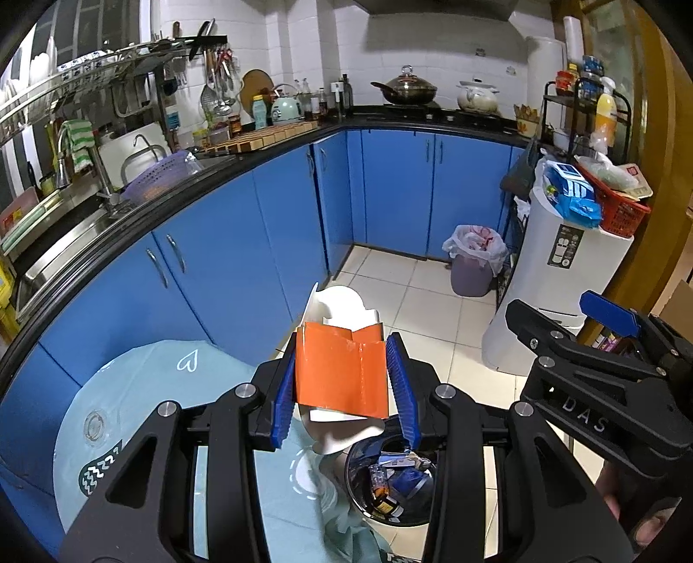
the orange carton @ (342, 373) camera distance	9.6 cm
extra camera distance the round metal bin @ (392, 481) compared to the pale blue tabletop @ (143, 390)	14.5 cm
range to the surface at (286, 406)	7.8 cm
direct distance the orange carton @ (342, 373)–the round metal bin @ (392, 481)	57.3 cm
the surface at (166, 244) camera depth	51.1 cm
